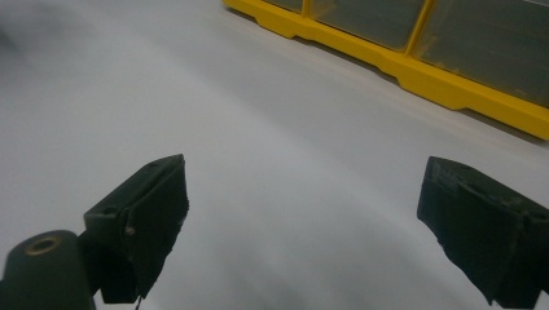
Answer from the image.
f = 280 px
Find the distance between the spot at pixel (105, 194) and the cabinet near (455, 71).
~289 mm
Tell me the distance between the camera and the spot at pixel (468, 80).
~236 mm
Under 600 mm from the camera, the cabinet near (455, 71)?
yes
